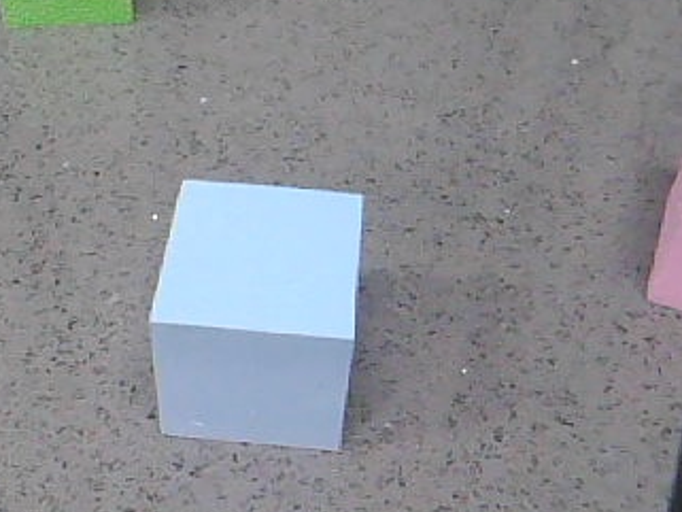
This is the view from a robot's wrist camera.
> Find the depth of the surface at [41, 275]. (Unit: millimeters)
approx. 388 millimeters
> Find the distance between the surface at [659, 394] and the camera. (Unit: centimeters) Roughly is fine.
approx. 37 centimeters
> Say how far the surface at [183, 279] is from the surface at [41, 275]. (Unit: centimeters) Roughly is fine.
approx. 10 centimeters
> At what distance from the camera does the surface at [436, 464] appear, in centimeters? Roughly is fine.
approx. 34 centimeters
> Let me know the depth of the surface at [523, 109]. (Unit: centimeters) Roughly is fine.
approx. 47 centimeters
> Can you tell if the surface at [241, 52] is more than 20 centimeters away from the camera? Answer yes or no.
yes
